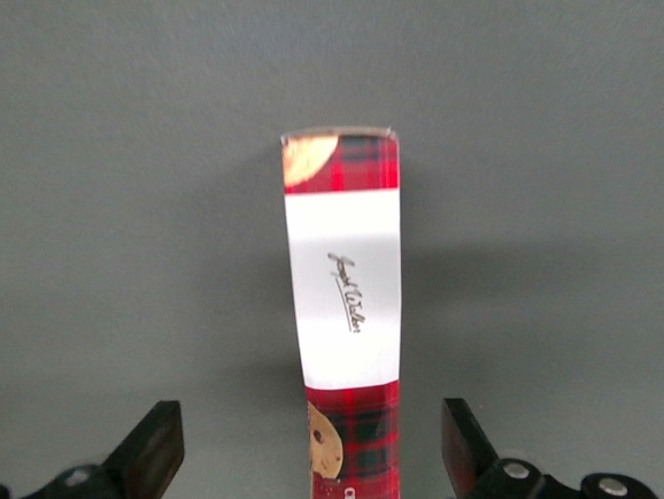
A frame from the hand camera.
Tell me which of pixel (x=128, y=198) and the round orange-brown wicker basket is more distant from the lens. round orange-brown wicker basket not found
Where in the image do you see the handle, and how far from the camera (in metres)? not in this picture
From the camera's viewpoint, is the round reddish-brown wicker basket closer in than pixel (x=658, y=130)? not in this picture
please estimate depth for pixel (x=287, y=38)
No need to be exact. 0.22 meters
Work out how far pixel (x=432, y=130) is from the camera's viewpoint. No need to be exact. 0.23 meters
